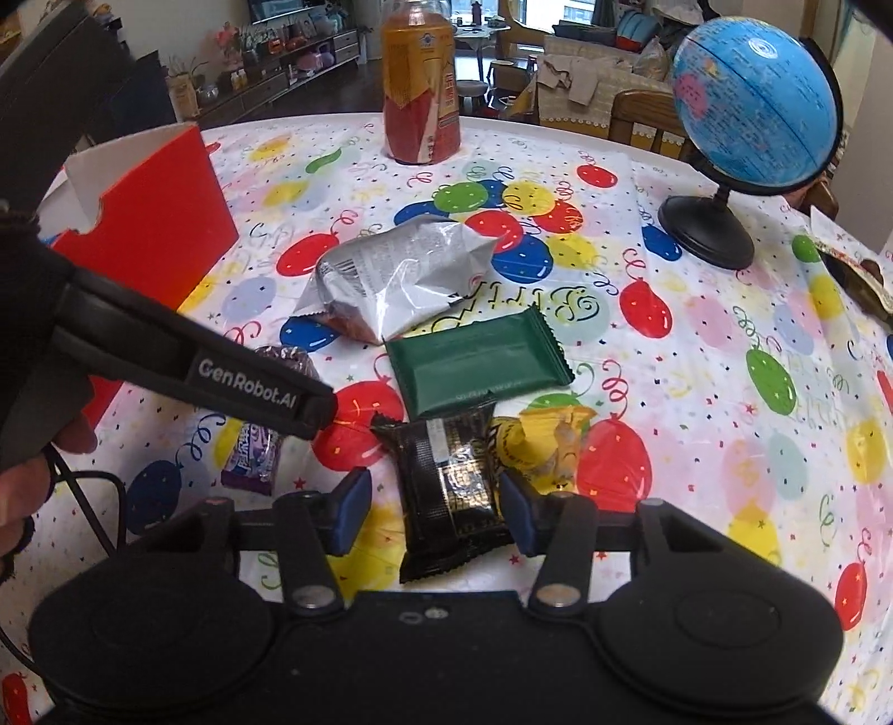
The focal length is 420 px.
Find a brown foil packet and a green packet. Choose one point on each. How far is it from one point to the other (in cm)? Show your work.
Brown foil packet: at (445, 467), depth ≈ 15.4 cm
Green packet: at (509, 356), depth ≈ 20.9 cm
Difference across the image ≈ 5.6 cm
Depth difference = 20.9 - 15.4 = 5.5 cm
Straight-line distance = sqrt(difference across the image^2 + depth difference^2) = sqrt(5.6^2 + 5.5^2) = 7.8 cm
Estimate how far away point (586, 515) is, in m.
0.08
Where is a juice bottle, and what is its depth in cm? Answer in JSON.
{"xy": [417, 31], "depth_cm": 24.8}
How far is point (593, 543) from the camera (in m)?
0.07
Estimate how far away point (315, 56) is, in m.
2.63
